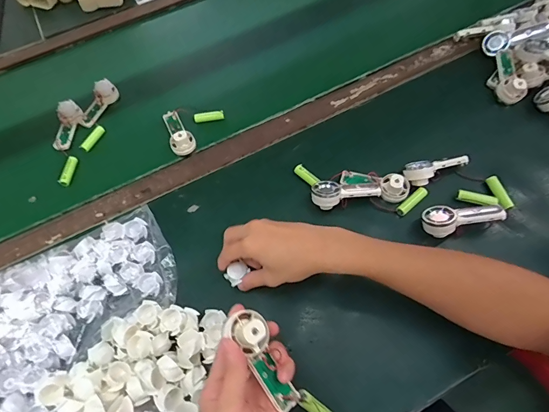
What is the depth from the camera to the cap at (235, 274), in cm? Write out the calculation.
Edges: (248, 266), (231, 285)
Actual size across the line of sight ≈ 3.3 cm
Size in the image = √((248 - 231)² + (285 - 266)²) = 25 px
Focal length ≈ 360 px
Distance = focal length · actual size / size in the image = 360 · 3.3 / 25 = 47.5 cm
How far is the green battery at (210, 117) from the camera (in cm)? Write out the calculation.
Edges: (193, 119), (224, 114)
Actual size across the line of sight ≈ 5.3 cm
Size in the image = √((224 - 193)² + (119 - 114)²) = 31 px
Distance = focal length · actual size / size in the image = 360 · 5.3 / 31 = 61.5 cm
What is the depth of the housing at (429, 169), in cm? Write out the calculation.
Edges: (402, 171), (469, 162)
Actual size across the line of sight ≈ 9.5 cm
Size in the image = √((469 - 402)² + (171 - 162)²) = 68 px
Distance = focal length · actual size / size in the image = 360 · 9.5 / 68 = 50.3 cm
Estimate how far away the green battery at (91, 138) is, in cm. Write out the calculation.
Edges: (103, 127), (83, 150)
Actual size across the line of sight ≈ 5.2 cm
Size in the image = √((103 - 83)² + (150 - 127)²) = 30 px
Distance = focal length · actual size / size in the image = 360 · 5.2 / 30 = 62.4 cm
